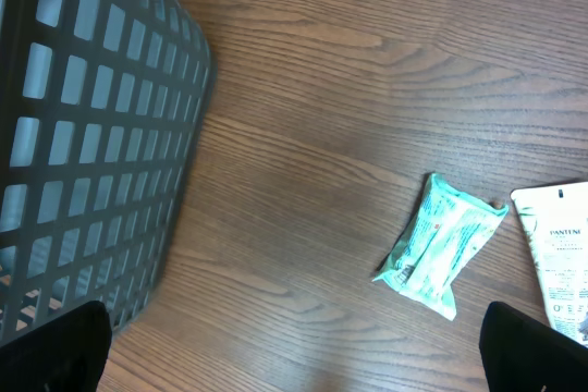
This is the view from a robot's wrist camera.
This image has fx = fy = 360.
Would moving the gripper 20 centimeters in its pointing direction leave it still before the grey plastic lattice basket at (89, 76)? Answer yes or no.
no
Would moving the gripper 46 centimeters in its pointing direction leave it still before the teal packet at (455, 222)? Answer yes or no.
no
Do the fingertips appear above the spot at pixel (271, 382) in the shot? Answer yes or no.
yes
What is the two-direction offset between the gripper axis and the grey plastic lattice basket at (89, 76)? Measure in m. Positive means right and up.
-0.115, 0.046
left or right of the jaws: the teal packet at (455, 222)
right
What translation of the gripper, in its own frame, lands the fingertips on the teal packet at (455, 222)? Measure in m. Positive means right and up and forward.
0.161, -0.099, 0.224
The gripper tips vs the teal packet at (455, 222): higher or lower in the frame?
lower
